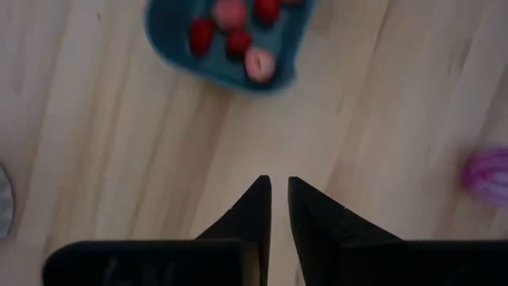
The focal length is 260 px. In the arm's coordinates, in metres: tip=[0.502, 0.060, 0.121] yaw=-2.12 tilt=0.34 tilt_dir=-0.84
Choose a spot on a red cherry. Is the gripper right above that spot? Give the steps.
Red cherry: at (202, 31)
Going straight down, the gripper lands at: (253, 164)
Offset right in the picture ≈ -0.043 m
Offset up in the picture ≈ 0.106 m
Picture right, in the arm's axes = (cos(yaw), sin(yaw)) = (cos(-2.12), sin(-2.12)) = (-0.522, -0.853)
Picture up, in the arm's axes = (-sin(yaw), cos(yaw)) = (0.853, -0.522)
Move = offset right × picture right + offset up × picture up = -0.043 × (-0.522, -0.853) + 0.106 × (0.853, -0.522) = (0.113, -0.019) m
Target = tip + move = (0.502, 0.060) + (0.113, -0.019) = (0.615, 0.041) m
Length of the move = √(0.113² + (-0.019)²) = 0.115 m
Lined up (within 0.02 m)? 0.115 ≥ 0.02, so no
